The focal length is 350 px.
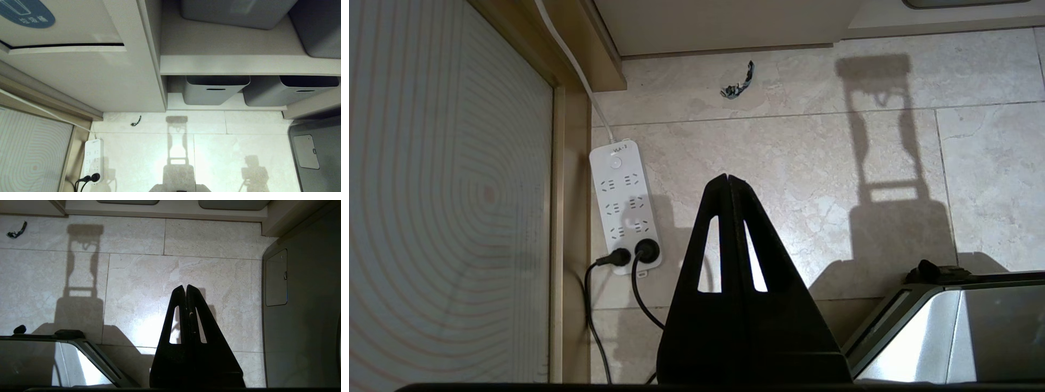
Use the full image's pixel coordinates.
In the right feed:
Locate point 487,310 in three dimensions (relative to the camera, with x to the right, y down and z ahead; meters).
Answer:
(-0.215, 0.114, 0.361)

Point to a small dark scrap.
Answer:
[739, 86]

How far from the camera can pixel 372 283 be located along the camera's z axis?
0.243m

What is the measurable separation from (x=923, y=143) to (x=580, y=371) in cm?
69.4

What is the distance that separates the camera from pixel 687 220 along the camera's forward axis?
0.615m

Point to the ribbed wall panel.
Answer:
[447, 197]

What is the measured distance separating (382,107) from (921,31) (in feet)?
2.522

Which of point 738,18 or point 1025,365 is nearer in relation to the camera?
point 1025,365

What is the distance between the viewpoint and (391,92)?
265 millimetres

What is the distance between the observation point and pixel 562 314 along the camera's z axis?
492 mm

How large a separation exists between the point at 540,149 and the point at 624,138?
6.82 inches

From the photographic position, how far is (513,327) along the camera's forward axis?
40.3 cm

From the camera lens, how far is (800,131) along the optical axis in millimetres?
623

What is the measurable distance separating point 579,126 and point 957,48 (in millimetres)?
688

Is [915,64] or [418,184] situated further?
[915,64]

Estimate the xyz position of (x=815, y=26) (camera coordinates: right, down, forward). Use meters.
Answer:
(0.196, -0.285, 0.572)

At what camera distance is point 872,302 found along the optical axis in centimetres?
58.4

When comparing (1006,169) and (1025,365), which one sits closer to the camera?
(1025,365)

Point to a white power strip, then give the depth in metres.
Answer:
[625,207], 0.587 metres

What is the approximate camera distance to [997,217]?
588 mm
